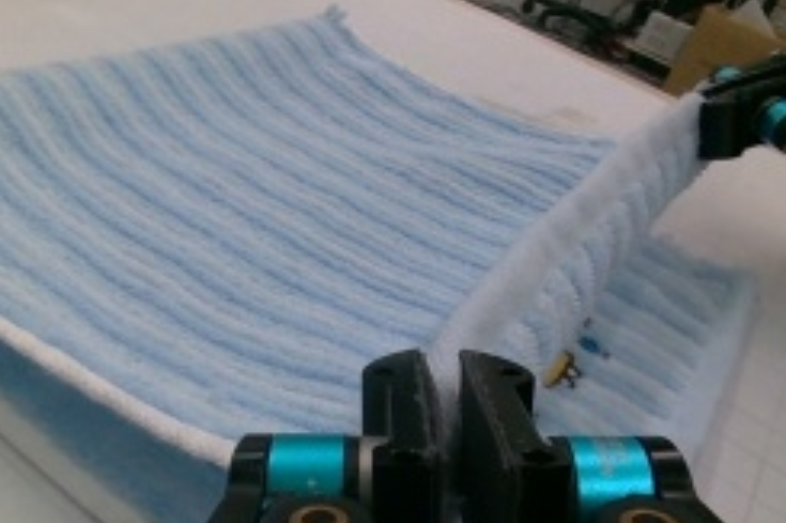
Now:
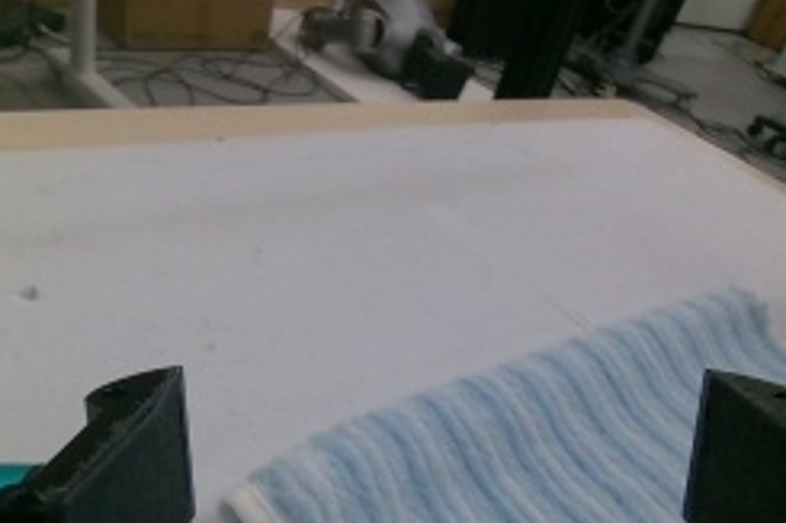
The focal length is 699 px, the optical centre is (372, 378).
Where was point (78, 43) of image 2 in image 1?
out of view
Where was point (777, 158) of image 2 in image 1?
[550, 32]
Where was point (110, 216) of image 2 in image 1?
out of view
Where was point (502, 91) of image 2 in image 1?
out of view
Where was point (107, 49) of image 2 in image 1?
out of view
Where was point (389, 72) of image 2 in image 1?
out of view
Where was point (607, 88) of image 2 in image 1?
out of view
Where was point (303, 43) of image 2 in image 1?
out of view
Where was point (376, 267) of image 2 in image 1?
out of view
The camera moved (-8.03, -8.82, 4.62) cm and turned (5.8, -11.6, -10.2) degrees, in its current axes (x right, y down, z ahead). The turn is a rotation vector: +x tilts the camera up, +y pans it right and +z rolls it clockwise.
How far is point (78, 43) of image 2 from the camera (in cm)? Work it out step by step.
In image 1: out of view, so can't triangulate
Estimated depth: about 170.4 cm
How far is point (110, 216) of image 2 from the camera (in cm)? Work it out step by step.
In image 1: out of view, so can't triangulate
Estimated depth: about 26.1 cm
